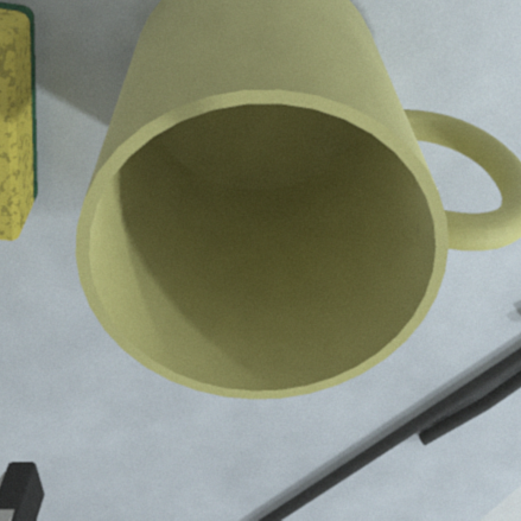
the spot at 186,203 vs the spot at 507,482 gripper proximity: the spot at 186,203
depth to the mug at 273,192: 29.0 cm
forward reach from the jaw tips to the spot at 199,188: 14.8 cm
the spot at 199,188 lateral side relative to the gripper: left
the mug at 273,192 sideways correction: left 1.0 cm
